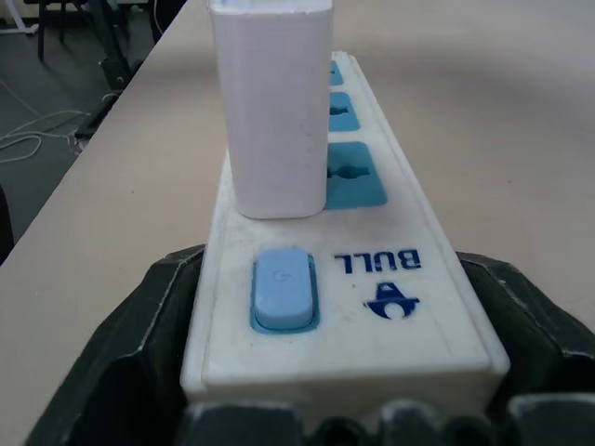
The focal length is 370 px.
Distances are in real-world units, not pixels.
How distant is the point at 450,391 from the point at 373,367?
1.5 cm

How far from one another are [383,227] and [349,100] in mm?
67

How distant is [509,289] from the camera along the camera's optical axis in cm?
6.9

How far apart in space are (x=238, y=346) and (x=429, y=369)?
32 millimetres

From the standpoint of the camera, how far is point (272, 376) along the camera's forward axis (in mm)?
60

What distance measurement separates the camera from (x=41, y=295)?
0.13 metres

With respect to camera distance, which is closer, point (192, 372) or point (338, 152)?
point (192, 372)

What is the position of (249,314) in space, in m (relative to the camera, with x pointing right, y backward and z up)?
(-0.008, -0.068, -0.017)

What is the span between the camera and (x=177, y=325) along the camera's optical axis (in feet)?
0.23

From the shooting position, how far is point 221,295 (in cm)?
7.0

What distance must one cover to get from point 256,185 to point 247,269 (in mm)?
18

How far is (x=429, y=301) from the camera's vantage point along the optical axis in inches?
2.69

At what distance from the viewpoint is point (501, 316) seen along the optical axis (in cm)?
6.8

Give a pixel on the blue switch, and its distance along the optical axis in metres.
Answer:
(284, 289), 0.068 metres

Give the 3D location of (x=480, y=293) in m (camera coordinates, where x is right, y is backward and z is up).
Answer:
(0.038, -0.074, -0.014)

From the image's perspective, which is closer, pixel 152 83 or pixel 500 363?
pixel 500 363

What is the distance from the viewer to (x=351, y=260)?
3.00 inches
